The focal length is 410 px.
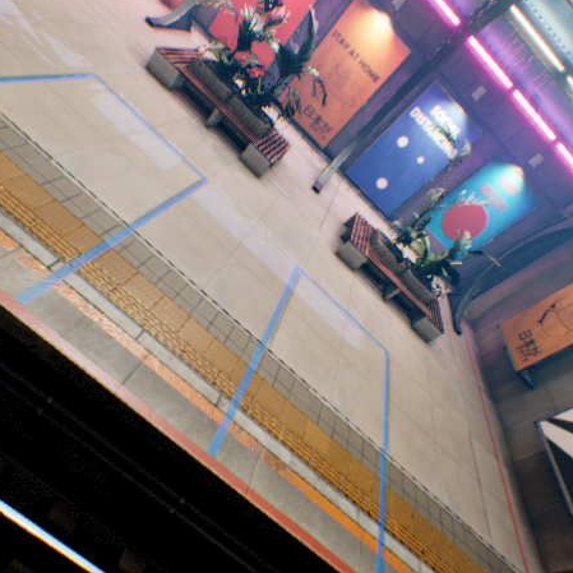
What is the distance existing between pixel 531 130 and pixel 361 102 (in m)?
6.08

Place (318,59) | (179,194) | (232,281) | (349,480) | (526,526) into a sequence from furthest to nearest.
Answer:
(318,59) → (526,526) → (179,194) → (232,281) → (349,480)

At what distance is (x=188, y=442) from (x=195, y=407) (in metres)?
0.50

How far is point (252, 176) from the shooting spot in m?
11.1

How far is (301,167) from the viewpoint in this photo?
1476 centimetres

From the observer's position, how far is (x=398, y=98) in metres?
14.8

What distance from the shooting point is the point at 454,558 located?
6903 millimetres

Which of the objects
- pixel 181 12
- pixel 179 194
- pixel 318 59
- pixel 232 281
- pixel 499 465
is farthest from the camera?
pixel 318 59

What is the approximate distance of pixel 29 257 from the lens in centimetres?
480

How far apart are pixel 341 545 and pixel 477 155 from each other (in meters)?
15.3

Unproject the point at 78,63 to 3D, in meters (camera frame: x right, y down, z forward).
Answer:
(-4.29, -4.54, 8.47)

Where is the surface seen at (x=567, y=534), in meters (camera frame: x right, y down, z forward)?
(6.15, 5.48, 9.03)

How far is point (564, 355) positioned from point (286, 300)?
969 cm

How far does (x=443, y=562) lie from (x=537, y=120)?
14.0 metres

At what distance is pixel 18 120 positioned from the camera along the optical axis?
613cm

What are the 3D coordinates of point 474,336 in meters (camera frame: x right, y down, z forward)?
(7.46, 2.07, 16.85)

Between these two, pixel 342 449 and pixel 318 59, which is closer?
pixel 342 449

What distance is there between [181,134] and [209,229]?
10.3 ft

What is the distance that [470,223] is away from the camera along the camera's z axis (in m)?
17.5

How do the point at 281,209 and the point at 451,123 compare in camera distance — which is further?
the point at 451,123

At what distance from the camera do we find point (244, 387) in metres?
5.94

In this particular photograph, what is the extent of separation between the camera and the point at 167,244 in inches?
267
